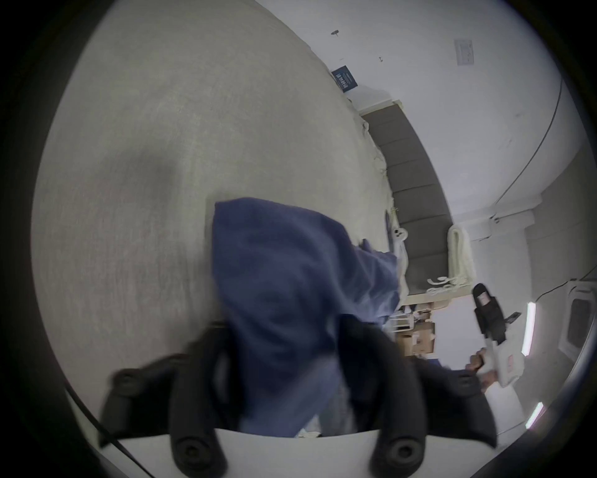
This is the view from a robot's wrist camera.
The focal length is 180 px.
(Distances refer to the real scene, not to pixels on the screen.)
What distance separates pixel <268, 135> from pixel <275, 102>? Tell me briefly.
Straight-line distance, pixel <268, 135> to pixel <275, 102>: 6.3 cm.
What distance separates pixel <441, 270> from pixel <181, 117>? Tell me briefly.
Straight-line distance, pixel <441, 270> to pixel <181, 117>: 85.2 cm.
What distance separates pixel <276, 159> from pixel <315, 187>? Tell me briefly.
Straight-line distance, pixel <276, 159> to pixel <315, 187>: 6.5 cm.
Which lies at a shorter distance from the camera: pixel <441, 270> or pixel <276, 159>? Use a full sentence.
In the comparison between pixel <441, 270> and pixel <276, 159>, the closer to the camera is pixel <276, 159>.
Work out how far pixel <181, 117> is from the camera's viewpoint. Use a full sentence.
Pixel <181, 117> has a depth from the camera of 7.5 cm.
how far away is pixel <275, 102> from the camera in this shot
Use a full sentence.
Pixel <275, 102> is at a depth of 16.1 cm.
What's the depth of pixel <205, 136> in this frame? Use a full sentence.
The photo places pixel <205, 136> at a depth of 9.1 cm.
